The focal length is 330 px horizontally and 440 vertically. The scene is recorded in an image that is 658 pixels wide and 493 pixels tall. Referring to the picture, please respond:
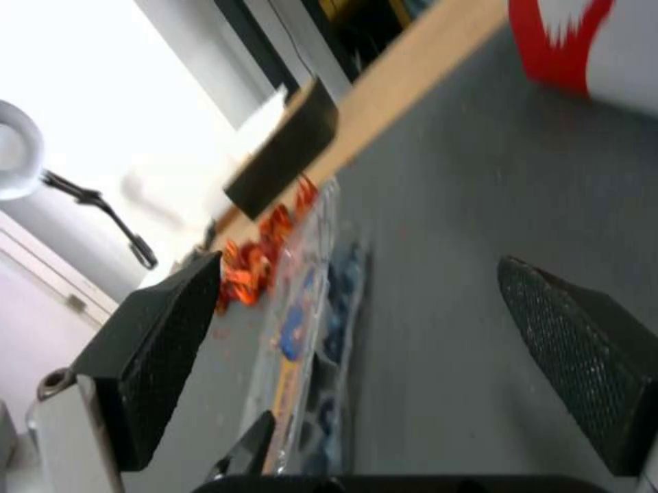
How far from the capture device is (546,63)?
0.795 feet

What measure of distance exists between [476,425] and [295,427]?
116 millimetres

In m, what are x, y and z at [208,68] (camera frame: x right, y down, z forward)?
(-0.285, -0.315, 0.768)

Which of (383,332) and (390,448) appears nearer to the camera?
(390,448)

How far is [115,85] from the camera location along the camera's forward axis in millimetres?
754

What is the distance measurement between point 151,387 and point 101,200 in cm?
91.0

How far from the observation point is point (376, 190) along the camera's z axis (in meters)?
0.392

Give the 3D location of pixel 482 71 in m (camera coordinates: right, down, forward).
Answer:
(0.163, -0.145, 0.360)

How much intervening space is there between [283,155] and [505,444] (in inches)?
20.19

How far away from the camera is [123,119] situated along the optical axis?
79.8 centimetres

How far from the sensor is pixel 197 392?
452 mm

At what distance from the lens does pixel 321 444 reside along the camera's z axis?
0.716 ft

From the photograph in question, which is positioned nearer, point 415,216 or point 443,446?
point 443,446

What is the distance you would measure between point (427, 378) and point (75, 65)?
907mm

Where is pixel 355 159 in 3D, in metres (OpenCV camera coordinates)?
(0.034, -0.097, 0.484)

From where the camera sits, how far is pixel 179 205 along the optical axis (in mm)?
914

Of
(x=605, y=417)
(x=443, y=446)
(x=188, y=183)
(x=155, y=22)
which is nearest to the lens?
(x=605, y=417)

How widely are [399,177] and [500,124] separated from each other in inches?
4.24

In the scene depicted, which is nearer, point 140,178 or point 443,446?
point 443,446

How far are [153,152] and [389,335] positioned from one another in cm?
79.7

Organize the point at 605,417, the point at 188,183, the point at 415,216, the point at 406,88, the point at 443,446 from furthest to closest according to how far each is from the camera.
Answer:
the point at 188,183
the point at 406,88
the point at 415,216
the point at 443,446
the point at 605,417

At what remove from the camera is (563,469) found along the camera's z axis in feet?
0.470

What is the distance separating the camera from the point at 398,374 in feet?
0.762
